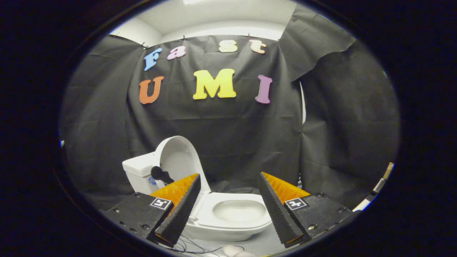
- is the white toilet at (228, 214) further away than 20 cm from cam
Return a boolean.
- True
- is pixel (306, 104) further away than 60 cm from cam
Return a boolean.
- True
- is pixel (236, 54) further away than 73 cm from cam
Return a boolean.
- True
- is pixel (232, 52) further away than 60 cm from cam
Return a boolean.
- True
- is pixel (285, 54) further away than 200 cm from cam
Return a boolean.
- False
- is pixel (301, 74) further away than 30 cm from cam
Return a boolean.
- True
